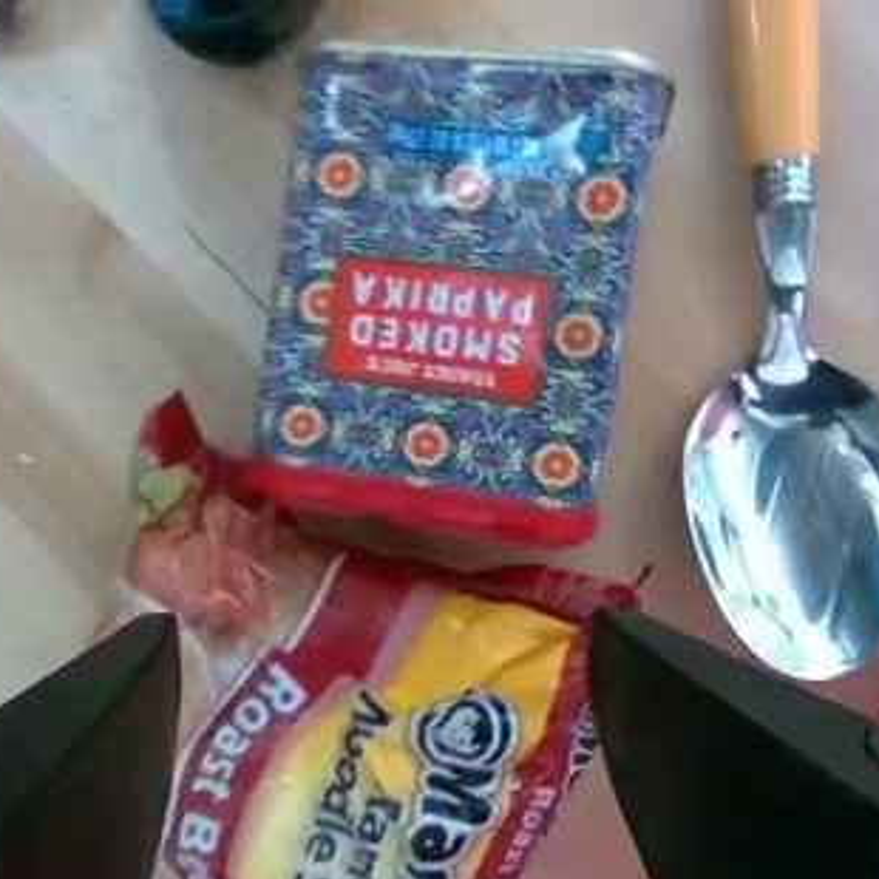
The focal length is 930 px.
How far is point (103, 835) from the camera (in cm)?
7.9
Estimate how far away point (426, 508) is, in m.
0.16
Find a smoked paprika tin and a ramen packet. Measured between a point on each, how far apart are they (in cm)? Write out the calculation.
Smoked paprika tin: pixel (463, 270), depth ≈ 15.9 cm
Ramen packet: pixel (389, 752), depth ≈ 17.8 cm
Offset in the image plane ≈ 8.8 cm
Depth offset = 17.8 - 15.9 = 1.9 cm
Distance = √(offset in the image plane² + depth offset²) = √(8.8² + 1.9²) = 9.0 cm
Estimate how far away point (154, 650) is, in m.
0.09
